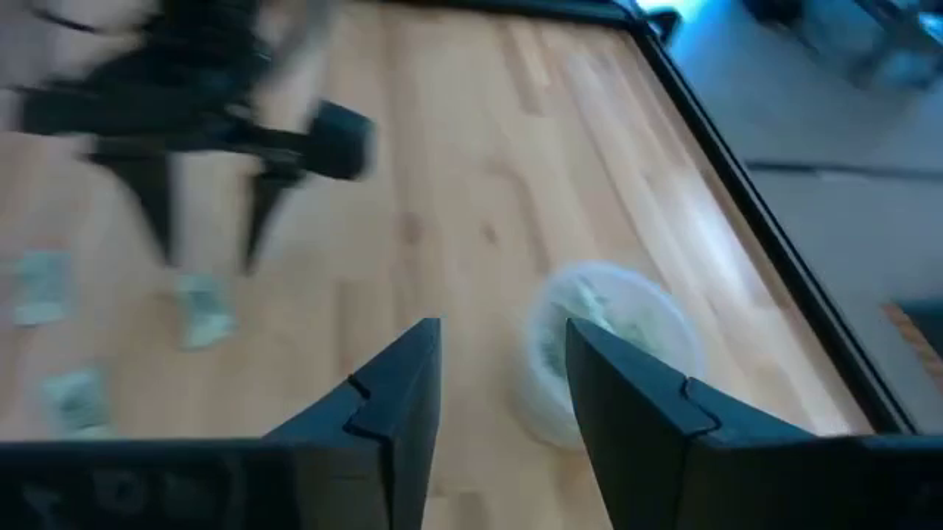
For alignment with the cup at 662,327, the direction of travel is right.
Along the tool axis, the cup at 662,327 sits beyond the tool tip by 6.4 in.
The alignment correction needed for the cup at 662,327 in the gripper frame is 4.2 in right and 3.3 in down.
